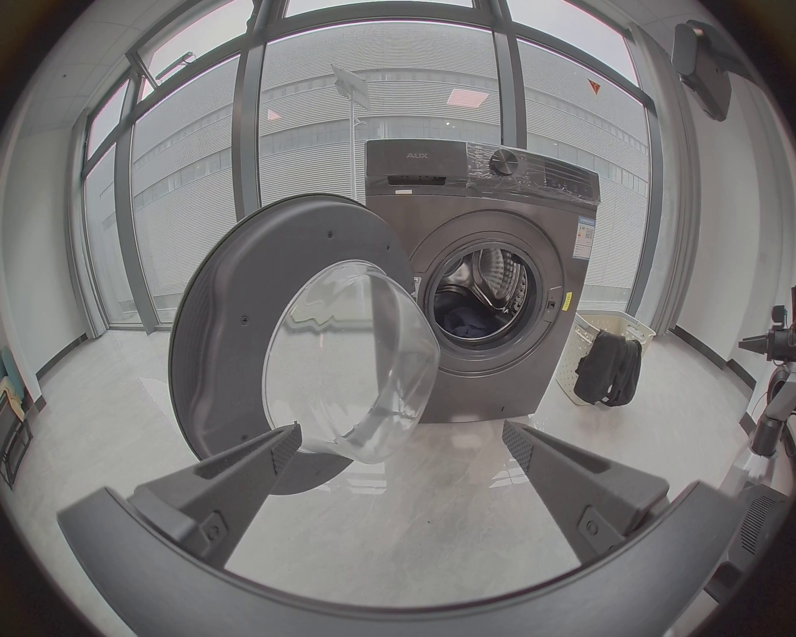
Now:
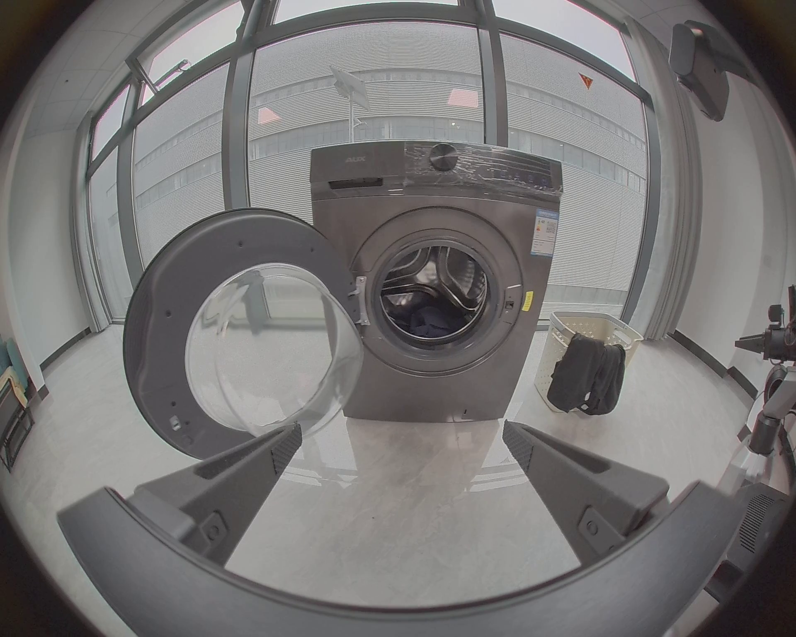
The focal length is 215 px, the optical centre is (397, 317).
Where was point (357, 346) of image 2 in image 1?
[432, 350]
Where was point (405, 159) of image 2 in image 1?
[468, 160]
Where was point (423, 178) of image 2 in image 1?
[485, 181]
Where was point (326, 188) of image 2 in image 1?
[384, 183]
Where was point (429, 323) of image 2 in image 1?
[468, 323]
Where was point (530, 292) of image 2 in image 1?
[569, 293]
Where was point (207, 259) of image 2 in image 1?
[295, 249]
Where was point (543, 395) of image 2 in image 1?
[567, 390]
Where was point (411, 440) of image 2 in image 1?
[451, 441]
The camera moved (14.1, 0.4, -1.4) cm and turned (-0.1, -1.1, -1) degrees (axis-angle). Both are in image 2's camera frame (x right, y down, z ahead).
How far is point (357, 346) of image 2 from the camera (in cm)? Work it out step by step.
Same point in image 1: (432, 350)
Lens distortion: small
Without the rotation = (432, 350) rotated by (0.1, 1.1, 1) degrees = (436, 350)
Parallax in x = 436 - 357 = 79 px
Pixels from centre = 436 - 397 = 39 px
Depth = (focal length * move right - pixels from centre * move ahead) / parallax = (215 * 14.1 - 39 * (-1.4)) / 79 = (3031.5 - (-54.6)) / 79 = 3086.1 / 79 = 39.1 cm
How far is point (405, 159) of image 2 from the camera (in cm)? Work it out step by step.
Same point in image 1: (468, 160)
Lens distortion: too large to triangulate
Depth ~ 38.2 cm
